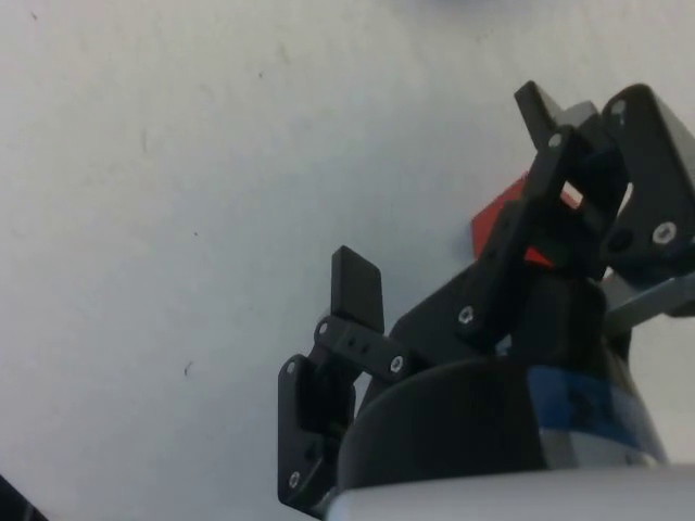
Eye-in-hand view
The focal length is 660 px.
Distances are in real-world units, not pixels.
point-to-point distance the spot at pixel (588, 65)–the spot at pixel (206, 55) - 20 cm
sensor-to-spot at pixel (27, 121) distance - 38 cm
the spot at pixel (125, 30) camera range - 35 cm
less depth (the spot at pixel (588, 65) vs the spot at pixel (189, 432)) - The spot at pixel (588, 65)
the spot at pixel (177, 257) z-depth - 42 cm
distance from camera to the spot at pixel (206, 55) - 35 cm
